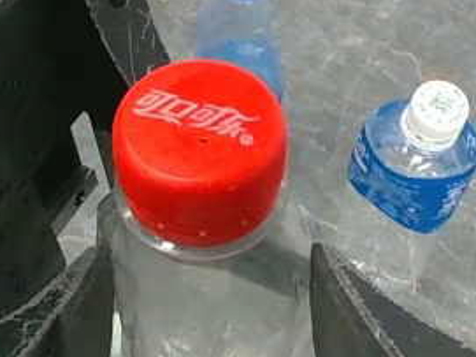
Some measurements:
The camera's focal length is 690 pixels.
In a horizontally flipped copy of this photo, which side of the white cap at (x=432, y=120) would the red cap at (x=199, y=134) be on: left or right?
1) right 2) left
1)
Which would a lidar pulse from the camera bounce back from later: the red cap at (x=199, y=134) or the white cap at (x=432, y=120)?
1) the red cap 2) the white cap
2)
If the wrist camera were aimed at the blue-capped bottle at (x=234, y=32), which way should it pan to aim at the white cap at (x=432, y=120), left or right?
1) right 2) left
1)
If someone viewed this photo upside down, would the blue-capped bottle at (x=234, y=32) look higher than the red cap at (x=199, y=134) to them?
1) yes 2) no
2)
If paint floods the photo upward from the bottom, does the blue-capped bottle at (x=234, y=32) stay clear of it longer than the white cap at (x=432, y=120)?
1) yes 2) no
1)
